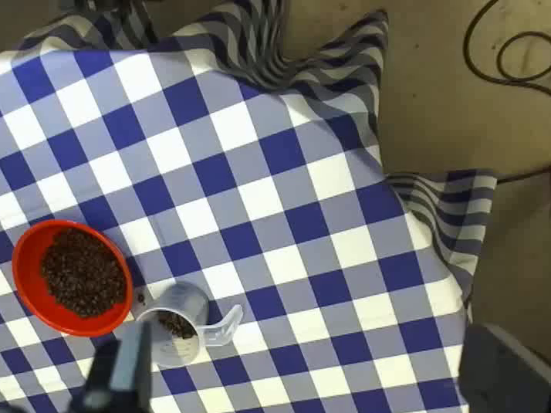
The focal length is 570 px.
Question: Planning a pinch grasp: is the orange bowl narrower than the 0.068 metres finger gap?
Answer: No.

